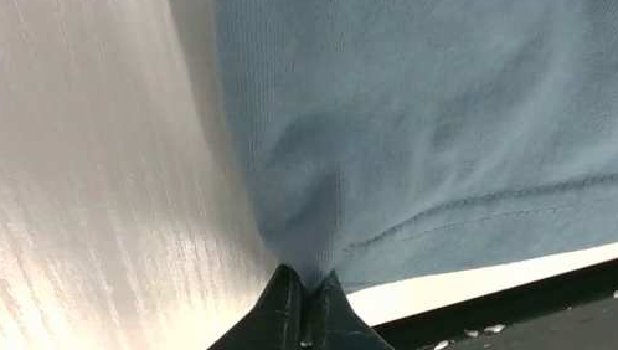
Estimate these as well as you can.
**Question:** depth of the surface at column 382, row 135
[1] 127 millimetres
[2] 208 millimetres
**Answer:** 1

**Question:** Kindly provide the distance between the surface at column 196, row 76 and the surface at column 382, row 135.
[1] 23 millimetres
[2] 89 millimetres
[3] 174 millimetres
[4] 45 millimetres
**Answer:** 4

**Question:** Which sits in front relative to the camera, the surface at column 196, row 76 or the surface at column 143, row 286?
[1] the surface at column 143, row 286
[2] the surface at column 196, row 76
**Answer:** 2

